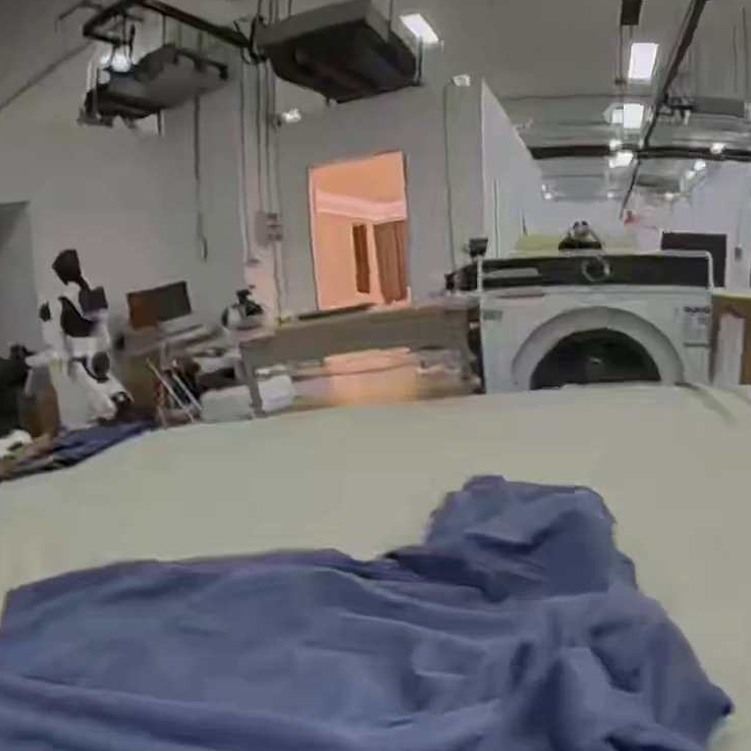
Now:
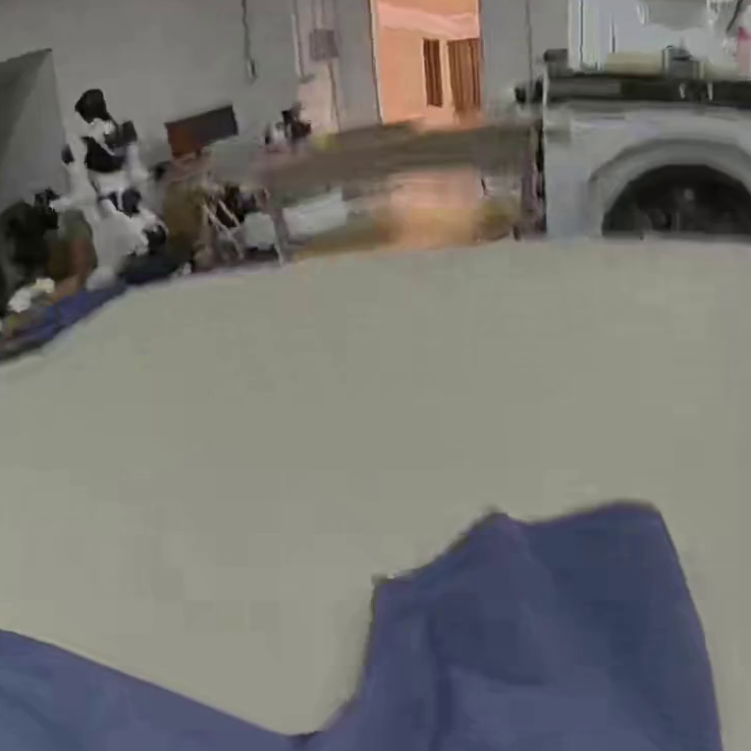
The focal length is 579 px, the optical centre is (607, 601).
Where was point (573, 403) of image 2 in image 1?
[516, 460]
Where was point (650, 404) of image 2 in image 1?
[563, 458]
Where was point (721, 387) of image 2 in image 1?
[607, 448]
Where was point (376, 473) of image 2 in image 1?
[402, 493]
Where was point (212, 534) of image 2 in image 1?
[299, 521]
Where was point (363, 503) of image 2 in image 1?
[397, 504]
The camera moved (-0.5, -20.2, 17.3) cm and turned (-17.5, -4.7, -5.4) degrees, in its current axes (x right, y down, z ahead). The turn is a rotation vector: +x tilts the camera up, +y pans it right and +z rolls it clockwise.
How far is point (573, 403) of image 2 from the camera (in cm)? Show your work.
Match in image 1: (516, 460)
Lens distortion: too large to triangulate
Estimated depth ≈ 35.5 cm
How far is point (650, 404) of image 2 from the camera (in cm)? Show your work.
Match in image 1: (563, 458)
Lens distortion: too large to triangulate
Estimated depth ≈ 35.7 cm
